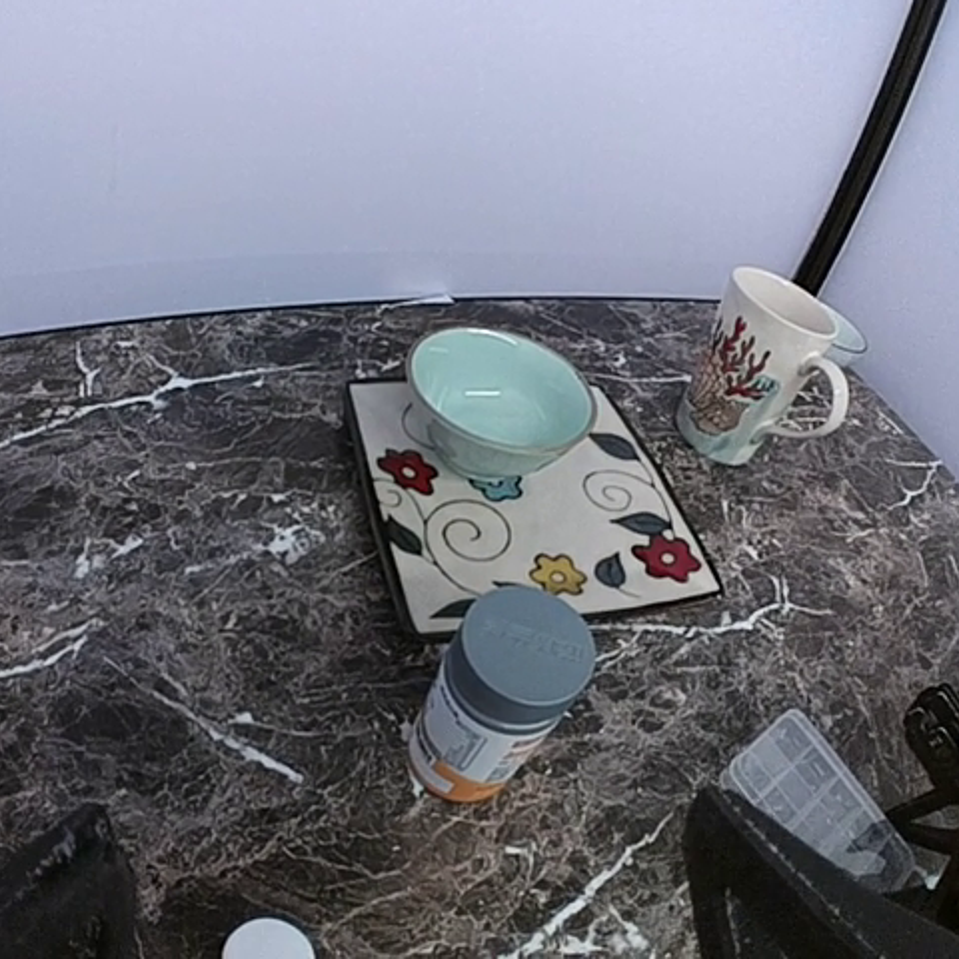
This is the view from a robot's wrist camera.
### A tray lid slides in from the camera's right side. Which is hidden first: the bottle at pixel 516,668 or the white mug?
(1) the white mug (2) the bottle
(1) the white mug

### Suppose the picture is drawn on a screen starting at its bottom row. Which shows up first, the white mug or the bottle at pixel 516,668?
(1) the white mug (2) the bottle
(2) the bottle

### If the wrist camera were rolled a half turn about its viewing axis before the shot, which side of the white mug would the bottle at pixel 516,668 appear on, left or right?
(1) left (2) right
(2) right

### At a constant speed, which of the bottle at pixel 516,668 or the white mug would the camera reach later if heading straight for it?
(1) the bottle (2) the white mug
(2) the white mug

